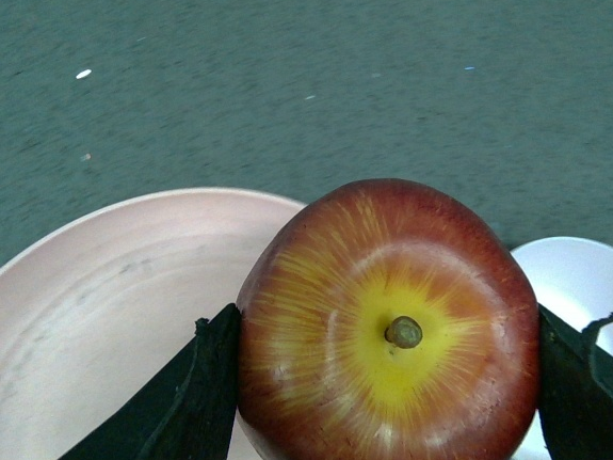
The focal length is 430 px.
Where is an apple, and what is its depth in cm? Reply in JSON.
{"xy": [389, 369], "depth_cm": 8.5}
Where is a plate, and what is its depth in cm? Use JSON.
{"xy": [102, 300], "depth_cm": 19.7}
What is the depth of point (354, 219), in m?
0.093
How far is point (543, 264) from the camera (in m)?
0.218
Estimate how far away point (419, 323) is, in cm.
8.8
